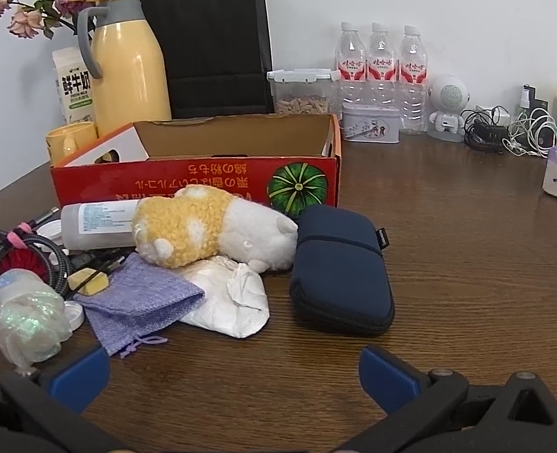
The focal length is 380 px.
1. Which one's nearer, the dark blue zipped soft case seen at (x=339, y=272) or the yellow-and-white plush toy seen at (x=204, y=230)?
the dark blue zipped soft case
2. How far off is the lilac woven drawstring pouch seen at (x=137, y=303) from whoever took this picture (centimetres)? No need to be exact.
23 cm
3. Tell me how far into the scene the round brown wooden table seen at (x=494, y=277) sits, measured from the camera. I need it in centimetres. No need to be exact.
30 cm
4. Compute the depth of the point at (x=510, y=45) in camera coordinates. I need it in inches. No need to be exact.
26 in
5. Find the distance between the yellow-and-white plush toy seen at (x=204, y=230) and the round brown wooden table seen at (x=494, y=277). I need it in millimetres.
249 mm
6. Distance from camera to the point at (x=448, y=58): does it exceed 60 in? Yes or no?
no
